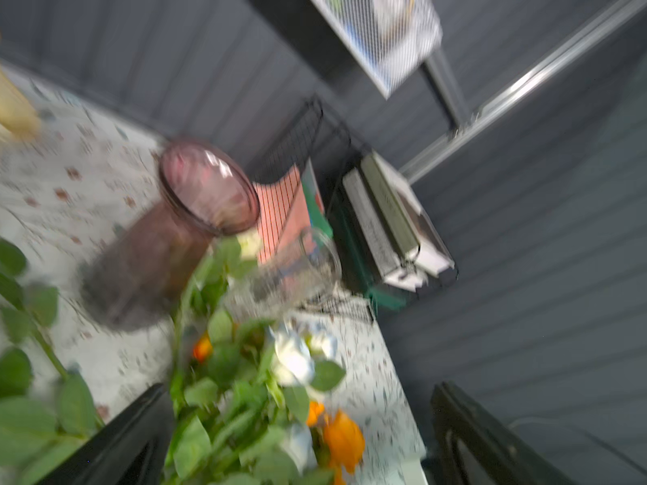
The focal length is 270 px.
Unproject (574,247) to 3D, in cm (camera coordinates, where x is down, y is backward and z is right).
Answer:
(1.0, -60.4, 50.7)

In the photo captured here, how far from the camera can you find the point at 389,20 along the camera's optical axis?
41.0 cm

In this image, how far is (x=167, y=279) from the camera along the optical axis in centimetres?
26.1

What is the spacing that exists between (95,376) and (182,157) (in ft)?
0.765

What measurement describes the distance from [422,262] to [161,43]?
593 mm

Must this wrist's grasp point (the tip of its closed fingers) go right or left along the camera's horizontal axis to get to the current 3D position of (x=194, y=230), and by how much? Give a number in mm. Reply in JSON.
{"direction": "left", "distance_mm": 102}

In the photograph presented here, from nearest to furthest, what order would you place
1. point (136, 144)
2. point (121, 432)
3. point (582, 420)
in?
point (121, 432), point (136, 144), point (582, 420)

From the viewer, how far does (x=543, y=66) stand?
0.672 meters

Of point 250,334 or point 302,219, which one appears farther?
point 302,219

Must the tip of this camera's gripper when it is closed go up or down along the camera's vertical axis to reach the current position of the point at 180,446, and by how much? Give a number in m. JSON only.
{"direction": "down", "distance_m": 0.129}

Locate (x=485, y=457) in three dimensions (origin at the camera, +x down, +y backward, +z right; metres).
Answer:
(0.051, -0.073, 0.041)

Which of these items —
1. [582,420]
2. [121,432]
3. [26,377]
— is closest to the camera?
[121,432]

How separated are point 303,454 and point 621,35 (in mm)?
969

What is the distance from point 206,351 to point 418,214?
0.525 m

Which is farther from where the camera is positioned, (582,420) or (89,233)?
(582,420)

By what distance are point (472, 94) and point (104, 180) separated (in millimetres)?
778

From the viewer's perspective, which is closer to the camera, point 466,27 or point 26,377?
point 26,377

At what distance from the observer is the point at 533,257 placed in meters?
0.640

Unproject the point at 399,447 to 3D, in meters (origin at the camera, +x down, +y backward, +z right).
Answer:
(0.384, -0.559, 0.148)

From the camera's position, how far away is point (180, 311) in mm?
339

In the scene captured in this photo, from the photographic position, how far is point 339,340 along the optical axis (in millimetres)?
593

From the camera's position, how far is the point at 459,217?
75.4cm

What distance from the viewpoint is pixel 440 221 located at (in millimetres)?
784

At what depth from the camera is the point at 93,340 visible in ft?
0.895

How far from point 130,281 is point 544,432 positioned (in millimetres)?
758

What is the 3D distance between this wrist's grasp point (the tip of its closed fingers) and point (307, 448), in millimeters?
302

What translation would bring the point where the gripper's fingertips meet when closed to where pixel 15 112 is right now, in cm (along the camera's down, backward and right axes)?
(-11.3, -2.9, -14.8)
